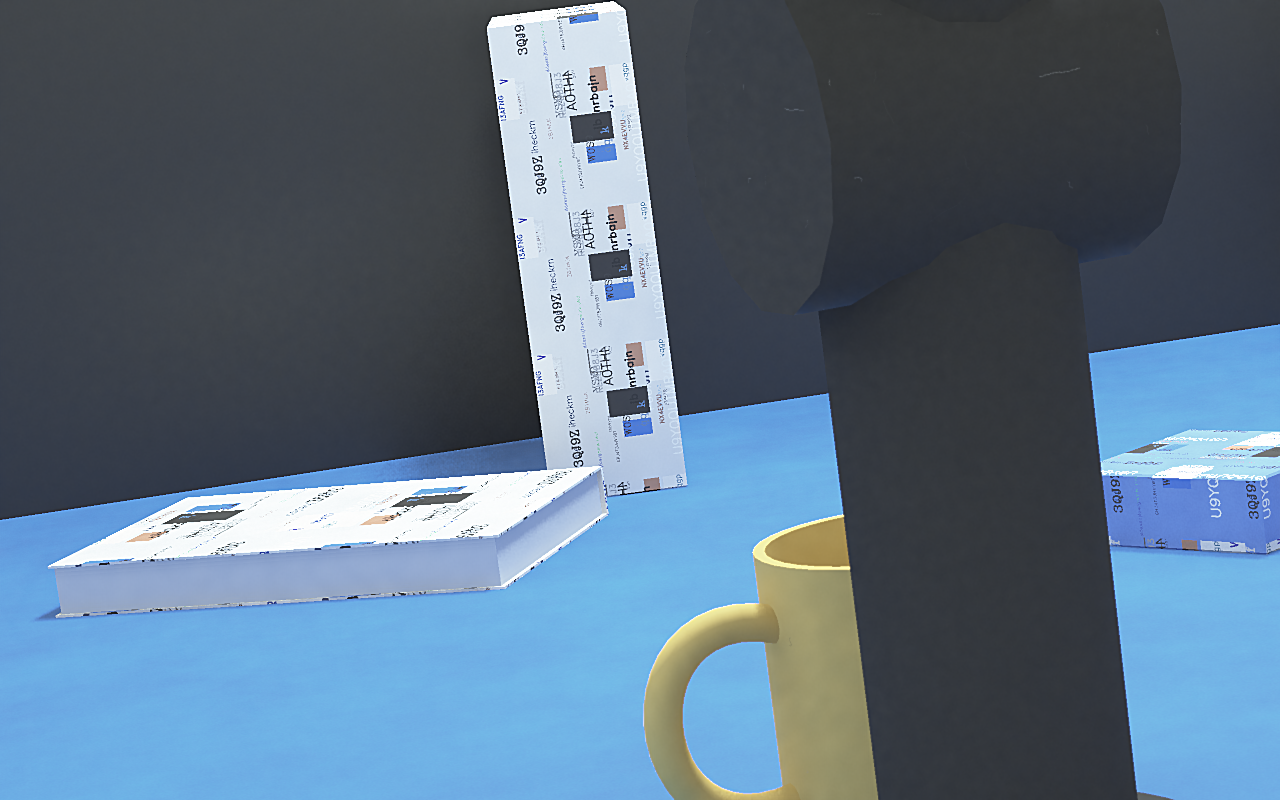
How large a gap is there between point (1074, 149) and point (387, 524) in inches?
25.99

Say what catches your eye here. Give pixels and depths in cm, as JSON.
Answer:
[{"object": "book", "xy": [334, 543], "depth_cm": 123.9}]

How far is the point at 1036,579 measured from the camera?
2.149 feet

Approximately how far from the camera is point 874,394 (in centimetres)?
65.6

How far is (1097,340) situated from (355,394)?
1.249 feet

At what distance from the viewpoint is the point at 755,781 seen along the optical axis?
0.900m

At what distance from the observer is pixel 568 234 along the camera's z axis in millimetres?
1363

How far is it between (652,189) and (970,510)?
92.5cm

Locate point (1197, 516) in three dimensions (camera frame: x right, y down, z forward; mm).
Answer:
(199, 42, 1118)

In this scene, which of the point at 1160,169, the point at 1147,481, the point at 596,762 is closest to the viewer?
the point at 1160,169

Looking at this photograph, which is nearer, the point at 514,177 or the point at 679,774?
the point at 679,774

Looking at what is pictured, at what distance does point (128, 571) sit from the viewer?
1.263m

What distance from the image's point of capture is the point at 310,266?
60.81 inches

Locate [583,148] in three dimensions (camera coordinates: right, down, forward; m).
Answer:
(-0.024, -0.109, 1.358)

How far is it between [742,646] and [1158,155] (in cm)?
44.5

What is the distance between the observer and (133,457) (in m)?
1.544

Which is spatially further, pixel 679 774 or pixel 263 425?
pixel 263 425

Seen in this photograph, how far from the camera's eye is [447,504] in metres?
1.292
